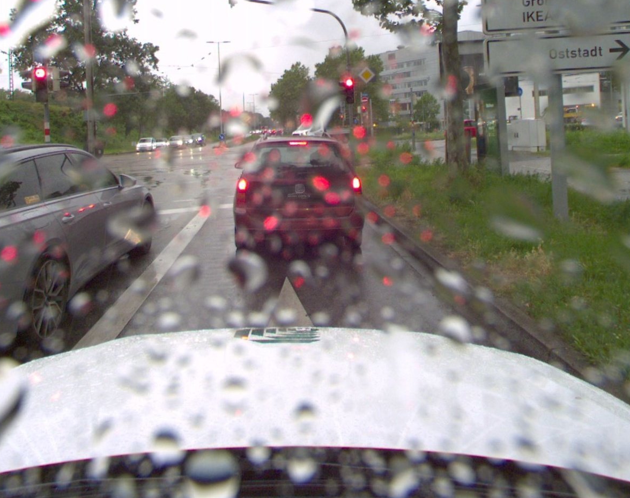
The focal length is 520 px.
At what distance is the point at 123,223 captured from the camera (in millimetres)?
5504

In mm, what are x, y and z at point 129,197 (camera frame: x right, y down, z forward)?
(-2132, -557, 5822)

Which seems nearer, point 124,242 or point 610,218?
point 124,242

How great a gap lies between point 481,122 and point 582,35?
1.64m

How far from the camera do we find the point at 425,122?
281 inches

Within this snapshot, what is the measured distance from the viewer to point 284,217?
624 cm

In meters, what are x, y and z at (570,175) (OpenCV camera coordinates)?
(6.36, -1.88, 13.57)

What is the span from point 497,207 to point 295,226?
3027 millimetres

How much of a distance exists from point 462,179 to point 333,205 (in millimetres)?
5133

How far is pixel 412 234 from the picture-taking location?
7.21 meters

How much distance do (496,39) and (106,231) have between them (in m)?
5.32

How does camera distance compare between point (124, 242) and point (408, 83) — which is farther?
point (408, 83)

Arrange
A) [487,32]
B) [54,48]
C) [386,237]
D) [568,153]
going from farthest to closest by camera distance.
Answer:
[54,48] > [568,153] > [386,237] > [487,32]

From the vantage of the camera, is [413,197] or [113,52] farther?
[113,52]

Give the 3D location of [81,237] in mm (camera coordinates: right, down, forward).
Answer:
(-3225, -139, 7039)

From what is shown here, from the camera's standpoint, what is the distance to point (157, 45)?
60733mm

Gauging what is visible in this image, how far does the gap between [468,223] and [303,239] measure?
229 cm

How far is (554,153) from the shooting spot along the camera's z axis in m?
19.8

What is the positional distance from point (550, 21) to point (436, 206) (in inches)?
128

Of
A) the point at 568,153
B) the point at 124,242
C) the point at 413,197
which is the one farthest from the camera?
the point at 568,153

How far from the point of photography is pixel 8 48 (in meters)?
57.2

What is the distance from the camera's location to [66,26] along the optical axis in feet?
189

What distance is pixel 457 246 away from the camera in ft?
24.2
